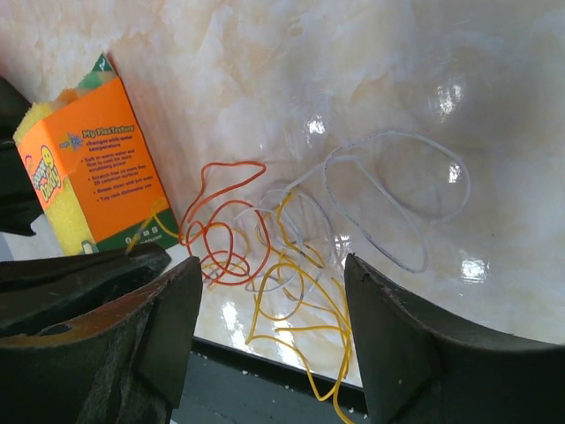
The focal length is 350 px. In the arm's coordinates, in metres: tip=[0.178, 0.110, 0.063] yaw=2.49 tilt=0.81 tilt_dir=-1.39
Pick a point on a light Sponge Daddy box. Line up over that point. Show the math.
Light Sponge Daddy box: at (81, 143)
Going straight down, the gripper lands at: (337, 223)
Error right in the picture ≈ -0.173 m
Error up in the picture ≈ 0.031 m
Picture right, in the arm's axes = (cos(yaw), sin(yaw)) = (cos(2.49), sin(2.49)) = (-0.795, 0.606)
Picture up, in the arm's axes = (-sin(yaw), cos(yaw)) = (-0.606, -0.795)
Move = error right * picture right + error up * picture up = -0.173 * (-0.795, 0.606) + 0.031 * (-0.606, -0.795) = (0.119, -0.129) m
Target = tip + move = (0.178, 0.110) + (0.119, -0.129) = (0.297, -0.019) m
Length of the move = sqrt(0.119^2 + (-0.129)^2) = 0.176 m
Already lined up (within 0.02 m)? 0.176 >= 0.02, so no
